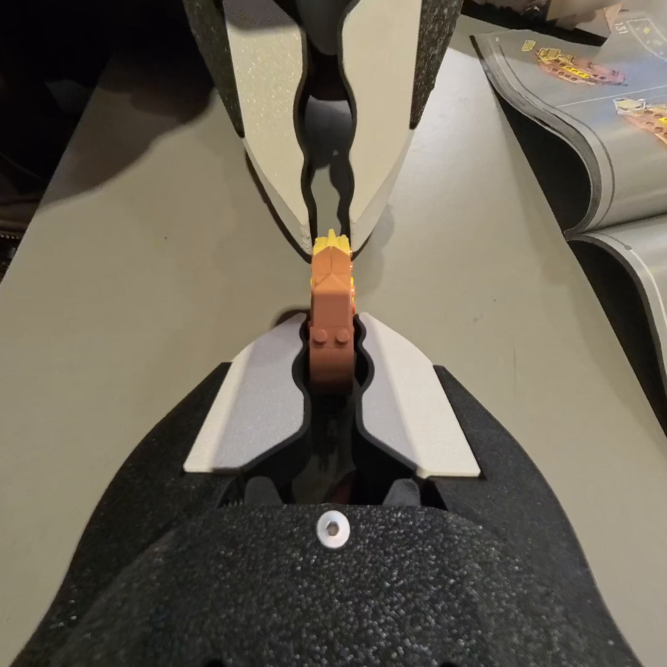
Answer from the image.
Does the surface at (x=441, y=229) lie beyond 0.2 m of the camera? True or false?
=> False.
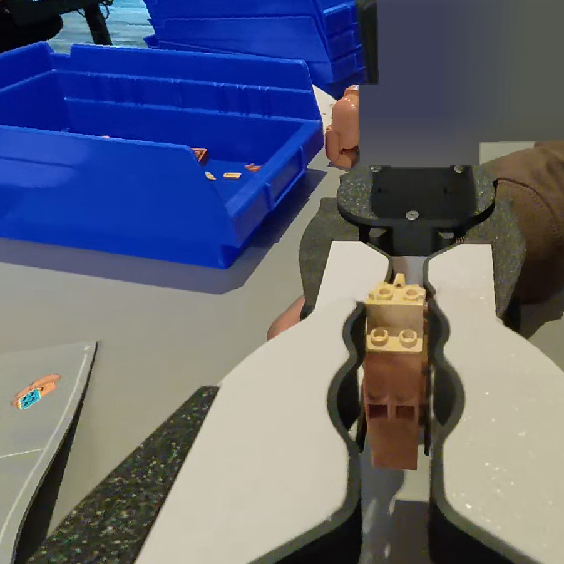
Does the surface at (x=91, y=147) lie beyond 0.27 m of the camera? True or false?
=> True.
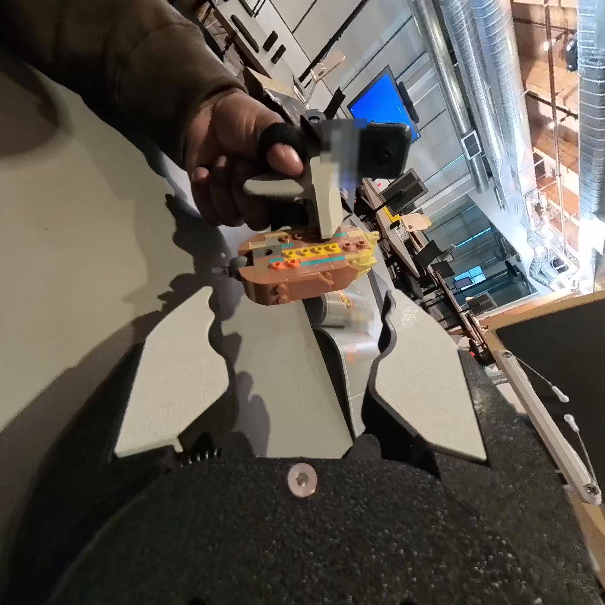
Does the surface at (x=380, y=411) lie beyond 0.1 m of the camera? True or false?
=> False.
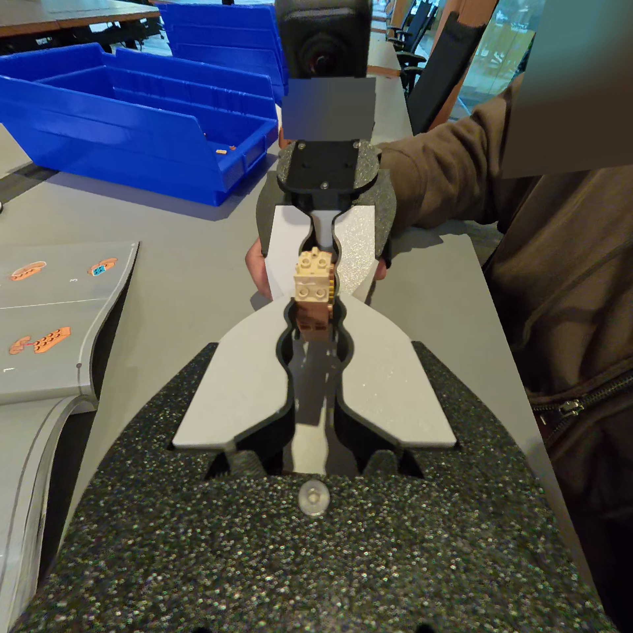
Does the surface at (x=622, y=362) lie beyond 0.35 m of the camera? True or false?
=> False.
